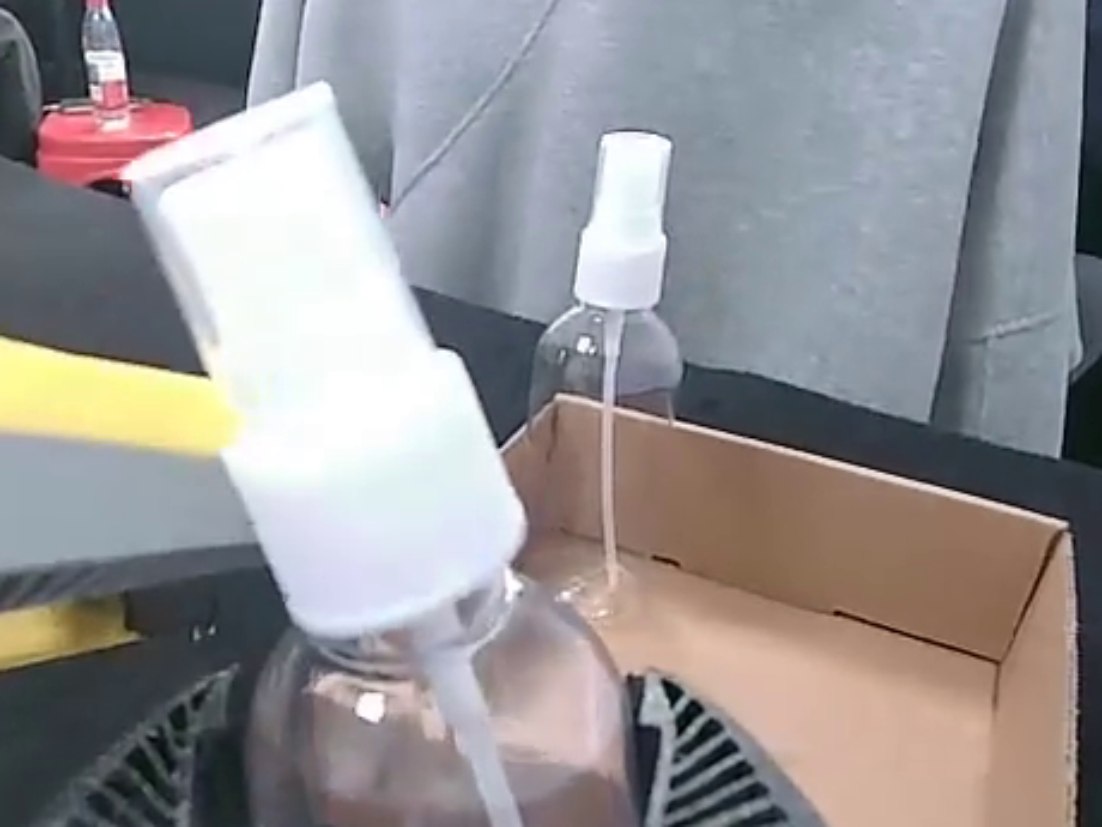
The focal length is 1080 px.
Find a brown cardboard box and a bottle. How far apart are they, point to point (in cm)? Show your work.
Brown cardboard box: at (882, 622), depth ≈ 32.1 cm
Bottle: at (612, 355), depth ≈ 30.4 cm
Gap across the image ≈ 11.2 cm
Depth gap = 32.1 - 30.4 = 1.7 cm
Straight-line distance = √(gap across the image² + depth gap²) = √(11.2² + 1.7²) = 11.3 cm
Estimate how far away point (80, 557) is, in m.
0.103
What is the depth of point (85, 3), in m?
1.944
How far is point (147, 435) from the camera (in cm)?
10.8
